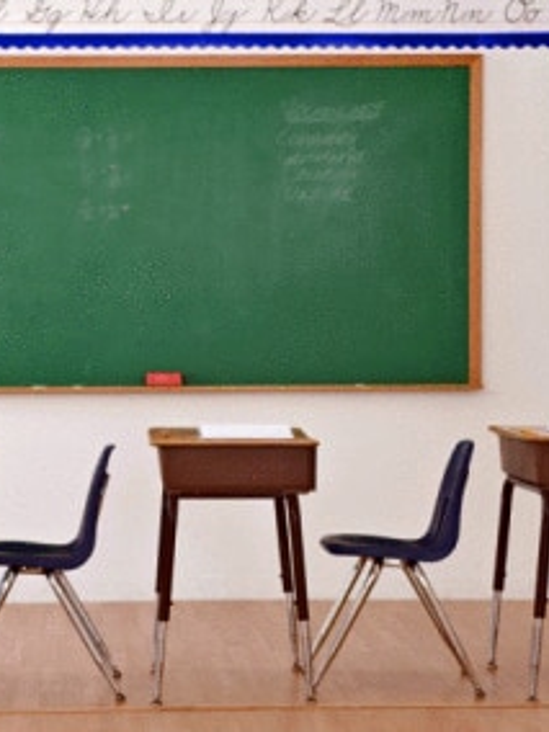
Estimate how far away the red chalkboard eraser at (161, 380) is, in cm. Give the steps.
Opposite edges: (143, 379), (184, 379)
Physical size ≈ 17.9 cm
Apparent size = 184 − 143 = 41 px
Focal length ≈ 1800 px
Depth = focal length × physical size / apparent size = 1800 × 17.9 / 41 = 785.9 cm
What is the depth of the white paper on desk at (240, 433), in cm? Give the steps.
Opposite edges: (198, 431), (293, 431)
Physical size ≈ 32.2 cm
Apparent size = 293 − 198 = 95 px
Depth = focal length × physical size / apparent size = 1800 × 32.2 / 95 = 610.1 cm
